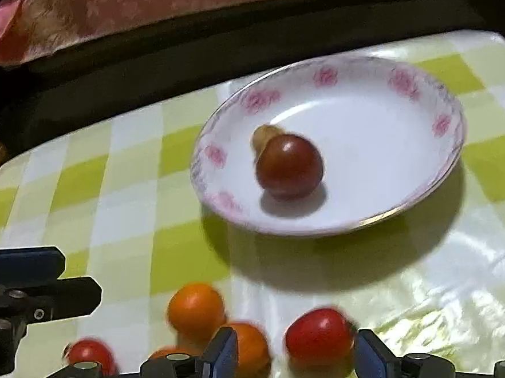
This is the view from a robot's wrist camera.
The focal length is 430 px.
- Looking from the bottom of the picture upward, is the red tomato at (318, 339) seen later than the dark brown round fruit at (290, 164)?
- No.
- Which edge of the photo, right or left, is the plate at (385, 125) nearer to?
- Right.
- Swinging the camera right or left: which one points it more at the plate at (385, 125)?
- Right.
